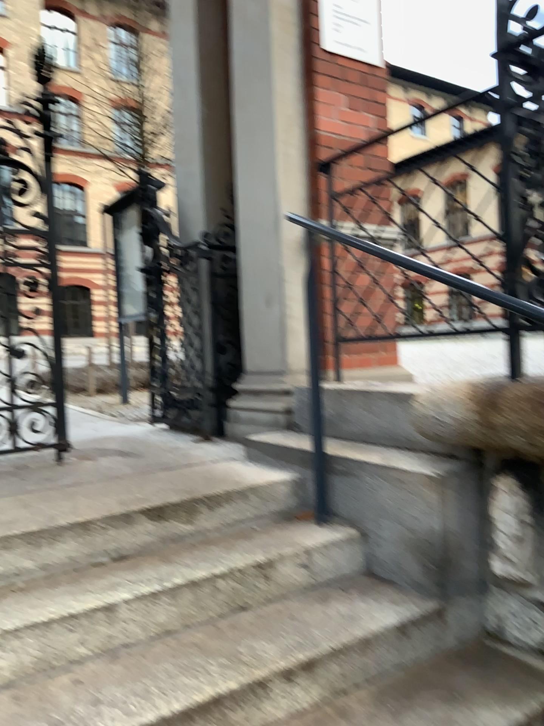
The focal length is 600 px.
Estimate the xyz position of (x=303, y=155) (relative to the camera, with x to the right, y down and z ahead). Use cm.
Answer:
(16, -100, 303)

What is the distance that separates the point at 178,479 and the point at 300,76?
207cm

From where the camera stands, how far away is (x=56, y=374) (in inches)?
114

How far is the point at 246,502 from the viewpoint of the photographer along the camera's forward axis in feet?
7.29

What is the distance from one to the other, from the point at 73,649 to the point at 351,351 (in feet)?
6.32

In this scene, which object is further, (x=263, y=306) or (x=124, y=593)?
(x=263, y=306)

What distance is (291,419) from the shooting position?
279 centimetres

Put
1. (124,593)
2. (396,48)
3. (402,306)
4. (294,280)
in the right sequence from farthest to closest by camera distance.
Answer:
(396,48) → (294,280) → (402,306) → (124,593)

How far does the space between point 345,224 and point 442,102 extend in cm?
86

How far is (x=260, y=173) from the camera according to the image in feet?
10.0

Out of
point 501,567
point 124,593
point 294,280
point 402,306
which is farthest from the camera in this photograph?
point 294,280

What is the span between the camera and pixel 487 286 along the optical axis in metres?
2.01

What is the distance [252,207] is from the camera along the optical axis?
3.10 meters

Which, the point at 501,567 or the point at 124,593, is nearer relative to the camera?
the point at 124,593

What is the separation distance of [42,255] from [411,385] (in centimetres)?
178

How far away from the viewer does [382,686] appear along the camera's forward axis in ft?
5.32

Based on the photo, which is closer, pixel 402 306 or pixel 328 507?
pixel 328 507

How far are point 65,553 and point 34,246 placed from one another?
1.54 m

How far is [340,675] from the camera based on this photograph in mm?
1604

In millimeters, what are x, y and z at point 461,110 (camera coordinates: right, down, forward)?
(686, -877, 2168)

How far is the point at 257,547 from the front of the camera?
195 cm

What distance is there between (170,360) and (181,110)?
1537mm

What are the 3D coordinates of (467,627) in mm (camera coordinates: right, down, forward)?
(612, 844, 1878)
